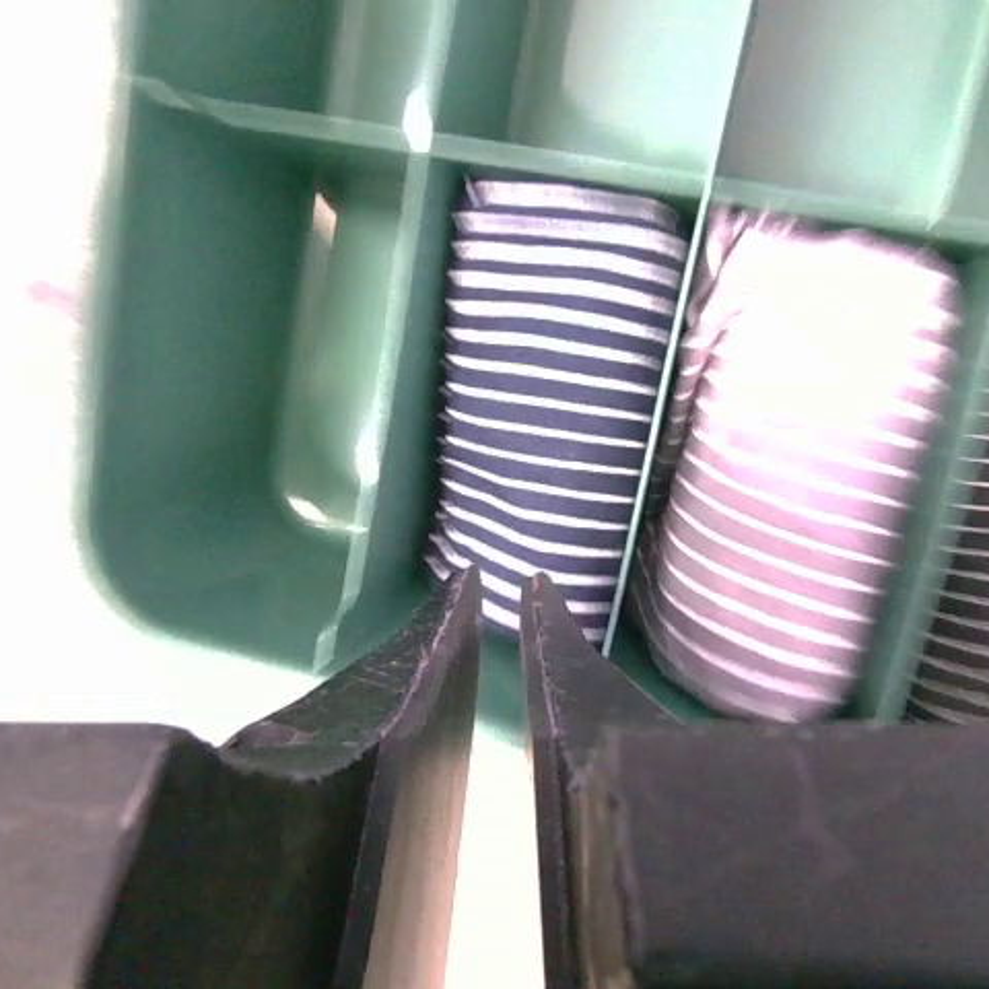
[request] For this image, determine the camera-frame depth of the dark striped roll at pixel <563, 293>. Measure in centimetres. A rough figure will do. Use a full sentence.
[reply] The distance from the camera to the dark striped roll at pixel <563, 293> is 18 centimetres.
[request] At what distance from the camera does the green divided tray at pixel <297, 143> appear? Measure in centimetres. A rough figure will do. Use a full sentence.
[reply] The green divided tray at pixel <297, 143> sits 19 centimetres from the camera.
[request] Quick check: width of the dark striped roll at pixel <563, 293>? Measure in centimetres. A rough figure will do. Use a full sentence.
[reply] The width of the dark striped roll at pixel <563, 293> is 5 centimetres.
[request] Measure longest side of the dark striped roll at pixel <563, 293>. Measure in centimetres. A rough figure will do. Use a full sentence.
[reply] The longest visible dimension of the dark striped roll at pixel <563, 293> is 10 centimetres.
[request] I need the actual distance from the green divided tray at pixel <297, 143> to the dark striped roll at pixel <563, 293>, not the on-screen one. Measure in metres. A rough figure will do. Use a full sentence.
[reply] The straight-line distance between the green divided tray at pixel <297, 143> and the dark striped roll at pixel <563, 293> is 0.07 metres.
